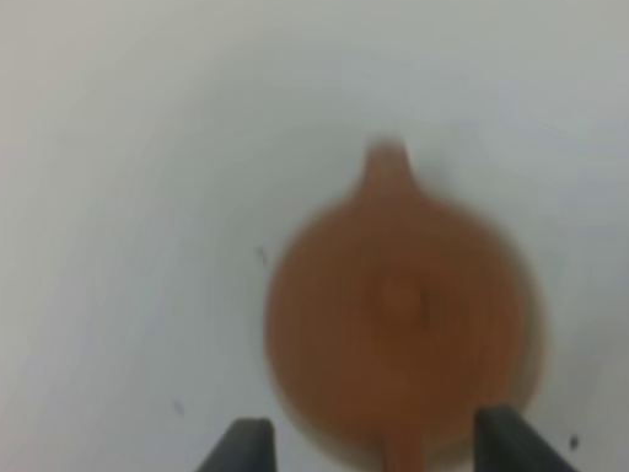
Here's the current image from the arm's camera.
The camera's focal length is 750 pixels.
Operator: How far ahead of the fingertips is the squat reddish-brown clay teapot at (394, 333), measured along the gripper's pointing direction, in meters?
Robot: about 0.14 meters
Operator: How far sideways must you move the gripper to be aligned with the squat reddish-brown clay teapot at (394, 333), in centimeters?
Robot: right: 2 centimeters
